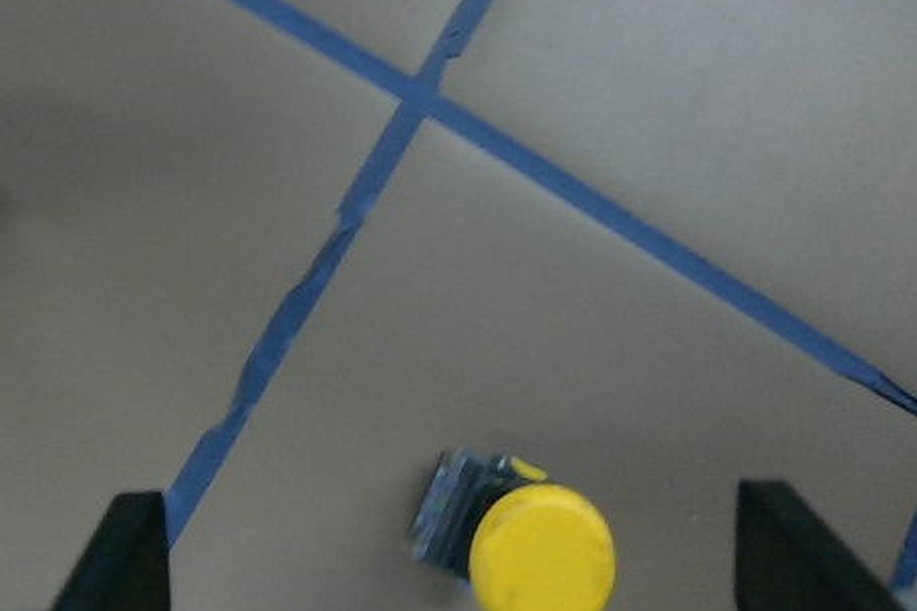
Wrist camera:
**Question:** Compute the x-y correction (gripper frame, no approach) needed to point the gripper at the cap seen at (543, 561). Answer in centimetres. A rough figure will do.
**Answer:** 3 to the right / 5 down

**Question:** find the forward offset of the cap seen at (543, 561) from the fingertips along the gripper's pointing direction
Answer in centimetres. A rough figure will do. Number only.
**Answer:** 7

